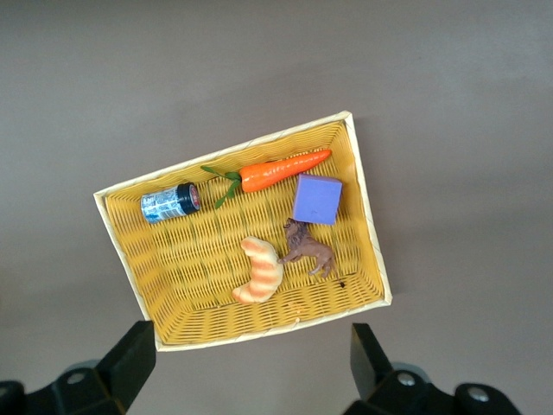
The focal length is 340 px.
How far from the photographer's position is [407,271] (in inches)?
21.71

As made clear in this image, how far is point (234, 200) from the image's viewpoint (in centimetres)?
54.2

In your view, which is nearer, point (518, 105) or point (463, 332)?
point (518, 105)

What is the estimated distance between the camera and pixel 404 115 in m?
0.503

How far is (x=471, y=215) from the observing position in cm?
52.6

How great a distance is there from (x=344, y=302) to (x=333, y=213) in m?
0.148

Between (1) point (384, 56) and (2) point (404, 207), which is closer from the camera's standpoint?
(1) point (384, 56)

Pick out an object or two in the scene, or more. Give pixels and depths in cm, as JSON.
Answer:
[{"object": "yellow basket", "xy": [117, 226], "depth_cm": 51.2}, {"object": "croissant toy", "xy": [257, 271], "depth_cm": 53.1}]

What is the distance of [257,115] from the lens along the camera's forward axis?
20.33 inches

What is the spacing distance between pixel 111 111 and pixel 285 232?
33.6cm

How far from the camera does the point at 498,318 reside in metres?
0.558

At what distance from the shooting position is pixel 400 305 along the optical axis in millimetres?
564

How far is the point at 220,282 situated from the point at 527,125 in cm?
54.0

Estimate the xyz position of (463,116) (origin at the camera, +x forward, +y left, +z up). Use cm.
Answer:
(49.8, -27.8, 13.9)

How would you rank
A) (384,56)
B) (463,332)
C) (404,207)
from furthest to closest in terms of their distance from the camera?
(463,332) > (404,207) > (384,56)

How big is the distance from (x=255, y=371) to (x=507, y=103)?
1.982 ft

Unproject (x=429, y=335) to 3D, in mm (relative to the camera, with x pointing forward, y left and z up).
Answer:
(572, -261, -219)

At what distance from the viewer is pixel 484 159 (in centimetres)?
50.8
